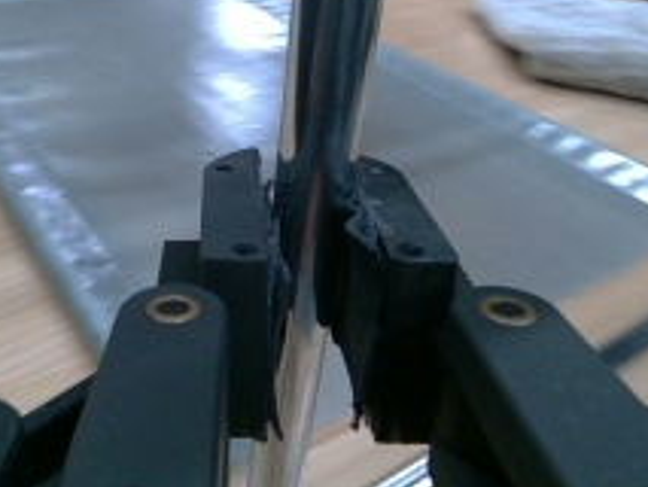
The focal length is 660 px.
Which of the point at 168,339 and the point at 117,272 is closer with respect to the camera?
the point at 168,339

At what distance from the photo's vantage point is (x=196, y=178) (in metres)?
0.28

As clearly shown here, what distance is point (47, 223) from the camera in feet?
0.79

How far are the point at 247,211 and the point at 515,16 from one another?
43.2 centimetres

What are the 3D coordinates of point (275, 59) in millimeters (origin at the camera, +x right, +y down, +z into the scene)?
(-31, -116, 410)

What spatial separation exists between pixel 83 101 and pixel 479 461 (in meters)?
0.30

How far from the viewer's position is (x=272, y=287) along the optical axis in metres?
0.08

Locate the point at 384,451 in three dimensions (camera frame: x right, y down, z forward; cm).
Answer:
(1.6, 5.6, 18.6)

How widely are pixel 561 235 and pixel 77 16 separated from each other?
1.105 feet

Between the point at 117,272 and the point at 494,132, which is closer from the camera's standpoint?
the point at 117,272

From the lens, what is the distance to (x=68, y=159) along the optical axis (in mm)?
279

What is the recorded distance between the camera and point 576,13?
1.556 feet

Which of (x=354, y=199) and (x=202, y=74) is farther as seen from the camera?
(x=202, y=74)

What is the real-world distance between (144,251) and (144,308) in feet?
0.56

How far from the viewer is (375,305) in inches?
3.24

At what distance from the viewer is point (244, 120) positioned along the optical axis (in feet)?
1.10

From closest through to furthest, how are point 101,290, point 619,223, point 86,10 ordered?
point 101,290 → point 619,223 → point 86,10

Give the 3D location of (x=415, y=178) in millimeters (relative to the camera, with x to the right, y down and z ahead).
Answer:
(40, -30, 309)

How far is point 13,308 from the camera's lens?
8.00 inches

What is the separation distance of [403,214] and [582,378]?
0.03m

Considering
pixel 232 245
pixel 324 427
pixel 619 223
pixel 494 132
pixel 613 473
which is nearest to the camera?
pixel 613 473

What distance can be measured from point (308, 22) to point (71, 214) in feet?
0.64

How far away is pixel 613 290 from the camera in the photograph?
26.2 cm
